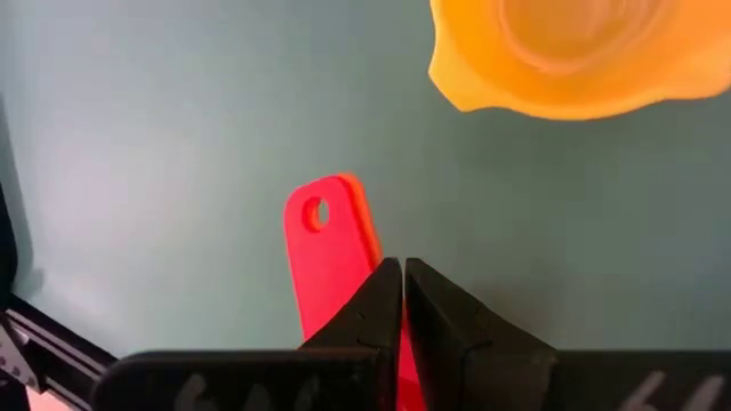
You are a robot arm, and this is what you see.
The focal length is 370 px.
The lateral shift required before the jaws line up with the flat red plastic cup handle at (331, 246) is 0.8 in to the left.
